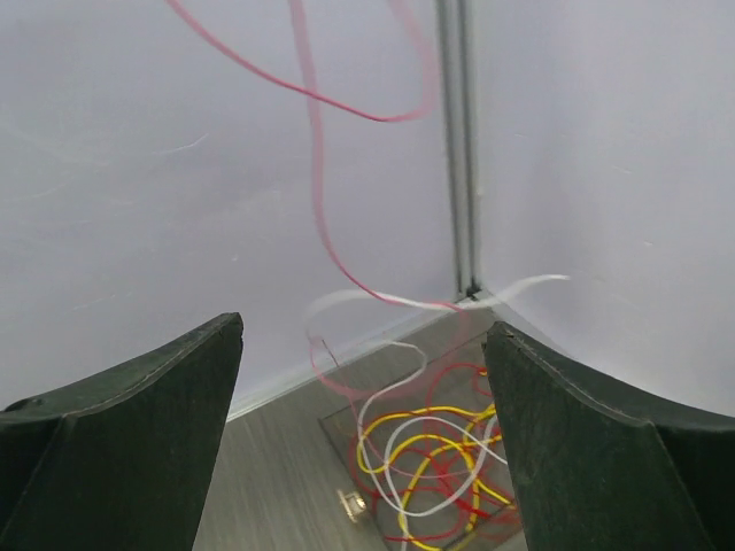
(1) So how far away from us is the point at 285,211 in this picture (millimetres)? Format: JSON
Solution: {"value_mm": 511}
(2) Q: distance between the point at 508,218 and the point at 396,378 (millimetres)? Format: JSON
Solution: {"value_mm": 238}
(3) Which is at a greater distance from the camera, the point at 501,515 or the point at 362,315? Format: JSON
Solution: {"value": "point at 362,315"}
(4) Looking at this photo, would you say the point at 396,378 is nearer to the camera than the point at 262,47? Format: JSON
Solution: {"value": false}
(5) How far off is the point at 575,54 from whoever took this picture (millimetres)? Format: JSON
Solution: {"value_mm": 380}
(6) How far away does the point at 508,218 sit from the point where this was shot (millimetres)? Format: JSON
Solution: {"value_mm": 555}
